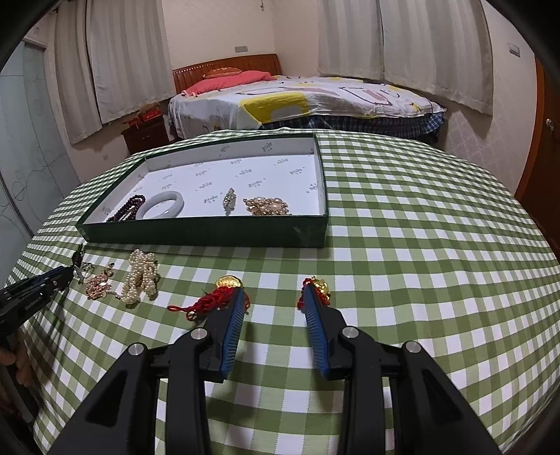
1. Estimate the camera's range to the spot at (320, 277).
About 6.4 in
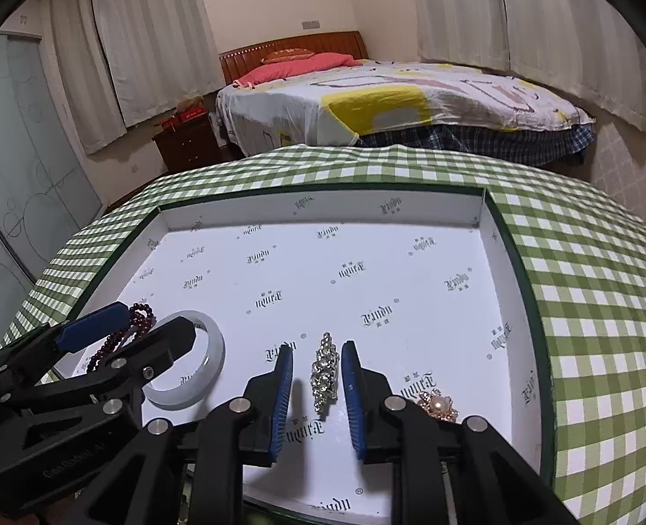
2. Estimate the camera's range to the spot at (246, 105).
About 37.4 in
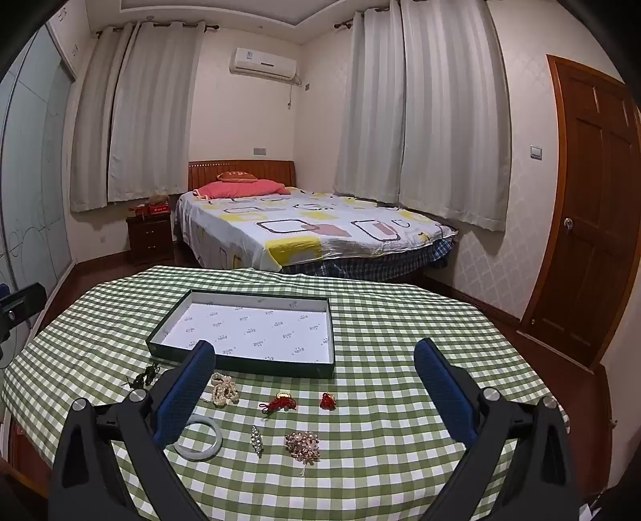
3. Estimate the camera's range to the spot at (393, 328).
About 19.9 in
